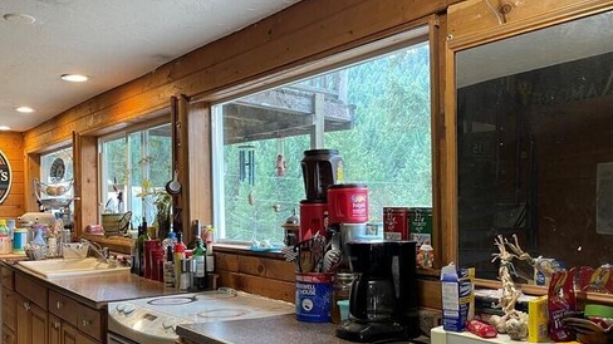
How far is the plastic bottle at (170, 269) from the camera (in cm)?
298.2
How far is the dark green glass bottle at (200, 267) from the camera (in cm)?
284.6
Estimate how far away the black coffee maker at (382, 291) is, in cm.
174.4
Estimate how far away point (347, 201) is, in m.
2.03
